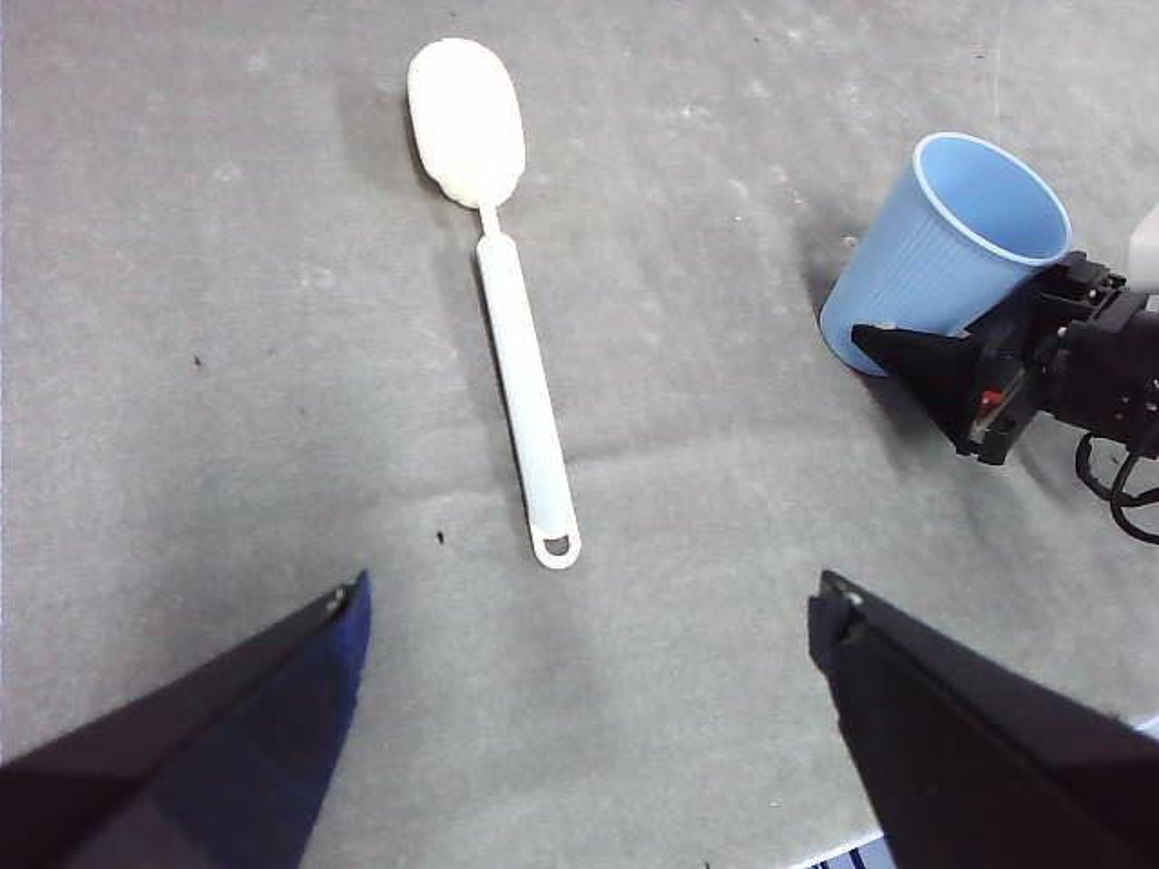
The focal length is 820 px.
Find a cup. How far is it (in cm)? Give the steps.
Location: (899, 276)
Endpoints: (889, 196), (976, 317)
Span in the image = sqrt((976 - 889)**2 + (317 - 196)**2) = 149 px
Actual span ~ 7.0 cm
Depth = focal length * actual span / span in the image = 820 * 7.0 / 149 = 38.5 cm
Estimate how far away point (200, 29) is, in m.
0.439
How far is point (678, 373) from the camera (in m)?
0.413
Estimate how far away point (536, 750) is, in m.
0.297
